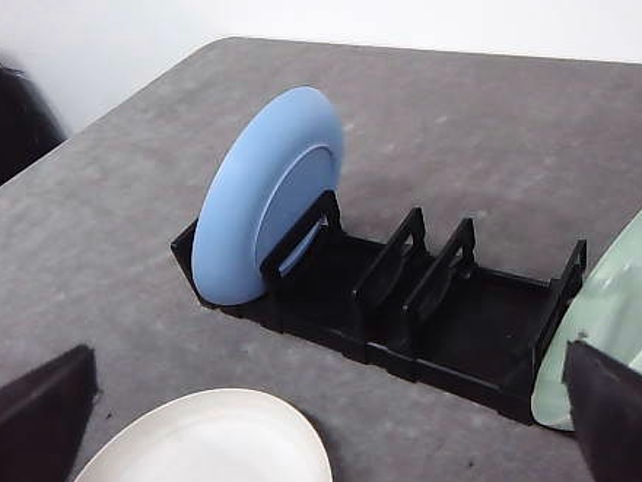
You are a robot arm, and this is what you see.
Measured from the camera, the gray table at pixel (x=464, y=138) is 726 millimetres away.
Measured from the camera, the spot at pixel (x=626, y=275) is 472 millimetres away.
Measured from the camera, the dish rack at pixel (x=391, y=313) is 550 millimetres away.
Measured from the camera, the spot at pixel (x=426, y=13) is 867 millimetres away.
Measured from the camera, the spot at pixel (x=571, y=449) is 435 millimetres away.
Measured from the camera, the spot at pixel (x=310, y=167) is 538 millimetres away.
